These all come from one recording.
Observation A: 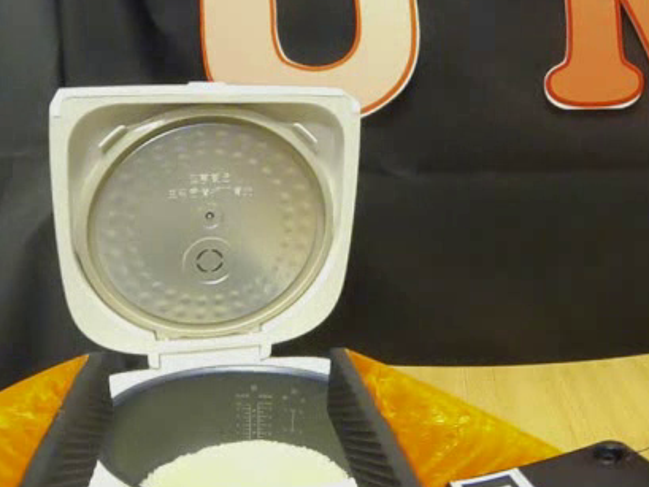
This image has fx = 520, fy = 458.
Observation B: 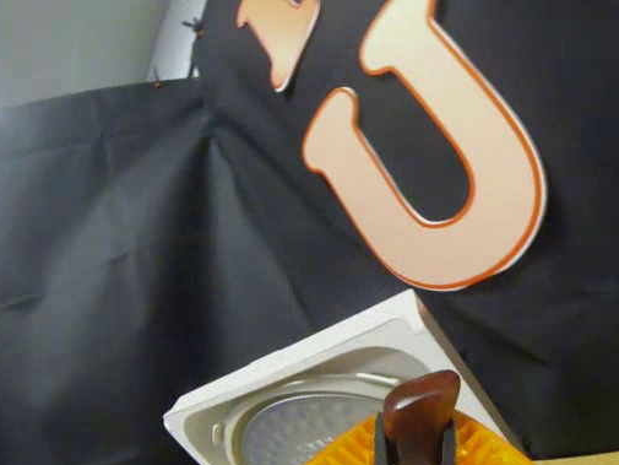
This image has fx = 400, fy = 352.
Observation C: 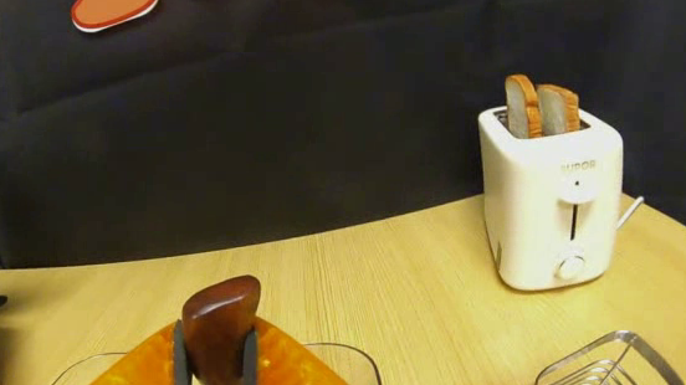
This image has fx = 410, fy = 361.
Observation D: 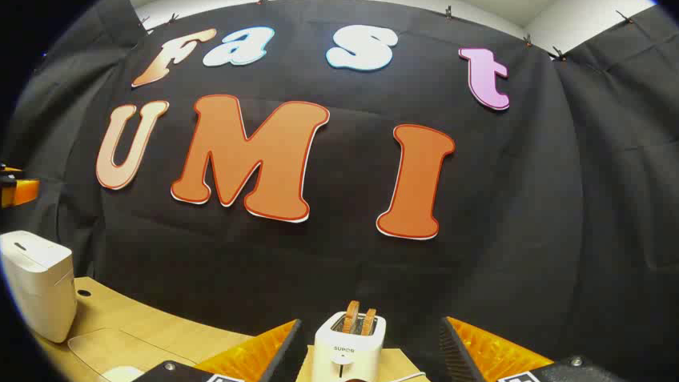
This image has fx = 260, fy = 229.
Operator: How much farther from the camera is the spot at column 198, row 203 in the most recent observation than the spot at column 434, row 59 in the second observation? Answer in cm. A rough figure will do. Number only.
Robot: 26
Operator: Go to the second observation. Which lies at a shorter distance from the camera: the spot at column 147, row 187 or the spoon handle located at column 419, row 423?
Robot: spoon handle located at column 419, row 423
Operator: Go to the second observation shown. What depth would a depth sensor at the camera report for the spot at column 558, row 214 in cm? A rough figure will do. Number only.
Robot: 26
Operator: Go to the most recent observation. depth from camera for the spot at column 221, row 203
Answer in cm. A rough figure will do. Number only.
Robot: 58
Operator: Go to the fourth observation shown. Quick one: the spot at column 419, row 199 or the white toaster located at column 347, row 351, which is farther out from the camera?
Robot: spot at column 419, row 199
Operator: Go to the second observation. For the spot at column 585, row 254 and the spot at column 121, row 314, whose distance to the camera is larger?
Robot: spot at column 121, row 314
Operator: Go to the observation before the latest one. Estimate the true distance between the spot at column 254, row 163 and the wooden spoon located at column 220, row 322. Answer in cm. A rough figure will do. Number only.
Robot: 41
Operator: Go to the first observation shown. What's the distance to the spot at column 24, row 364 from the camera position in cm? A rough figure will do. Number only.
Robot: 67
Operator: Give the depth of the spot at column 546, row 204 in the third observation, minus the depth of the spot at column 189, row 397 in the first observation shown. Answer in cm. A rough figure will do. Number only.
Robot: -8
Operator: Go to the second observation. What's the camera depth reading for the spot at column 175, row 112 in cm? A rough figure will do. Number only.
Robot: 78
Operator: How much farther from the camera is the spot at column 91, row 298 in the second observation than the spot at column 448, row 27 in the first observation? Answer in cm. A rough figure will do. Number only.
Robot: 8
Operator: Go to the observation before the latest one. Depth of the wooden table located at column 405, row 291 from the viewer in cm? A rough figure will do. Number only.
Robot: 43
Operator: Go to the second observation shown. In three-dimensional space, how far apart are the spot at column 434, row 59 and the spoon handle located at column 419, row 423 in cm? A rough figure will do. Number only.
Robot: 33
